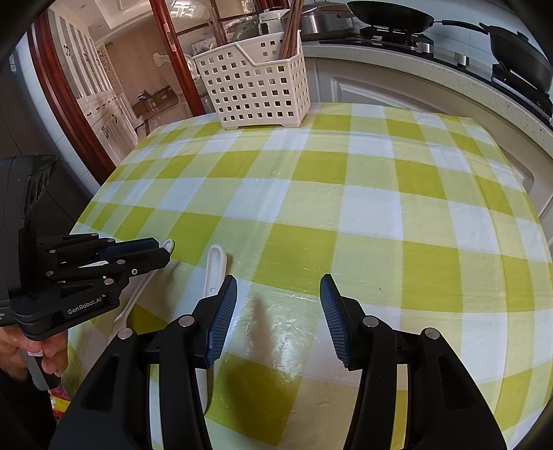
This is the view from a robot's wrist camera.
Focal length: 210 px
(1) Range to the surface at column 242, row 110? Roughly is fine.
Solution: ~294 millimeters
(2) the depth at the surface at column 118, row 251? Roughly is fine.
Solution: ~147 millimeters
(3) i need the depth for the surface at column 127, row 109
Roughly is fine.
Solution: ~3267 millimeters
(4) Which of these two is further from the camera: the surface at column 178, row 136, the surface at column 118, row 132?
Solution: the surface at column 118, row 132
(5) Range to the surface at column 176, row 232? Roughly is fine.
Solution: ~212 millimeters
